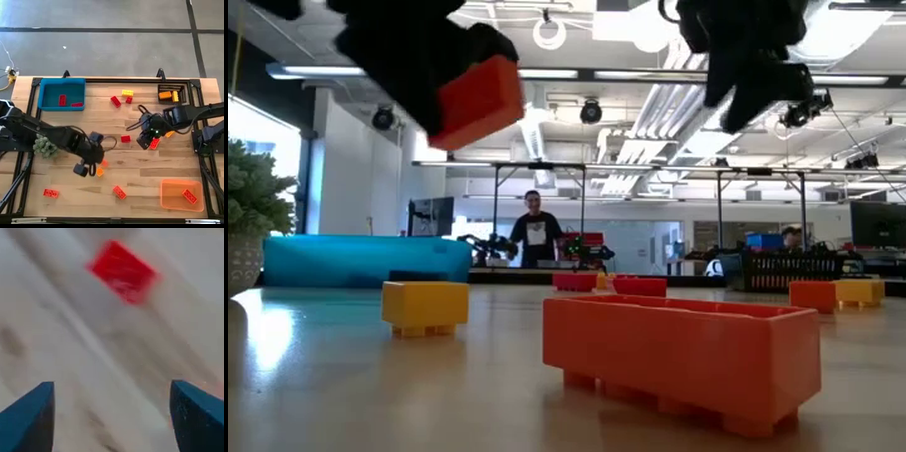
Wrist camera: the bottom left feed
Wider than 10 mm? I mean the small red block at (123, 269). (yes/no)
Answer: yes
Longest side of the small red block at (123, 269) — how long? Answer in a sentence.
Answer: It's about 51 mm long.
